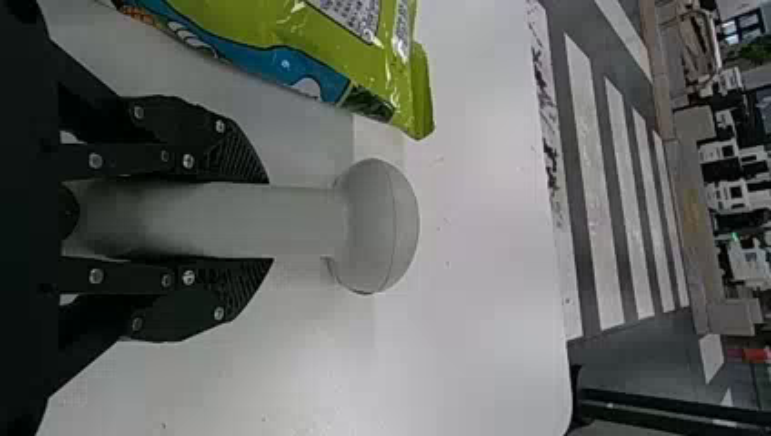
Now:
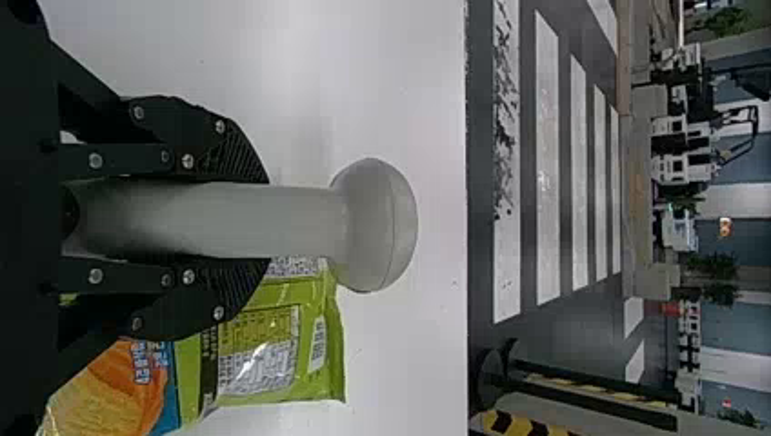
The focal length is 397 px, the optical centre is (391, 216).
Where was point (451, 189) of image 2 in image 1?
[519, 47]
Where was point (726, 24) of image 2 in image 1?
[763, 52]
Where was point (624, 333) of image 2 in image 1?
[704, 375]
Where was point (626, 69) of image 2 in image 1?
[664, 95]
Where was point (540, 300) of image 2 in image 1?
[604, 326]
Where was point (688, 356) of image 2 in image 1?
out of view
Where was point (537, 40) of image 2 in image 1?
[569, 59]
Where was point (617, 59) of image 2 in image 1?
[652, 85]
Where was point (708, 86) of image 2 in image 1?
[755, 109]
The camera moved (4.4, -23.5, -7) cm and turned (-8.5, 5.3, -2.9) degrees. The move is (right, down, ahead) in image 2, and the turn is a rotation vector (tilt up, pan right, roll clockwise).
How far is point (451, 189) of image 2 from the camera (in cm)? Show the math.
Same point in image 1: (519, 47)
Lens distortion: small
Without the rotation = (519, 47) rotated by (8.5, -5.3, 2.9) degrees = (498, -16)
Shift in y = -16 − 189 = -205 px
Pixels from centre = -16 − 216 = -232 px
Depth = (focal length × move down − pixels from centre × move ahead) ÷ shift = (397 × (-23.5) − (-232) × (-7)) ÷ (-205) = (-9329.5 − 1624) ÷ (-205) = -10953.5 ÷ (-205) = 53.4 cm
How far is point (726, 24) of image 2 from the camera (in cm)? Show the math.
Same point in image 1: (763, 52)
Lens distortion: small
Without the rotation = (763, 52) rotated by (8.5, -5.3, 2.9) degrees = (730, 14)
Shift in y = 14 − 24 = -10 px
Pixels from centre = 14 − 216 = -202 px
Depth = (focal length × move down − pixels from centre × move ahead) ÷ shift = (397 × (-23.5) − (-202) × (-7)) ÷ (-10) = (-9329.5 − 1414) ÷ (-10) = -10743.5 ÷ (-10) = 1074.3 cm
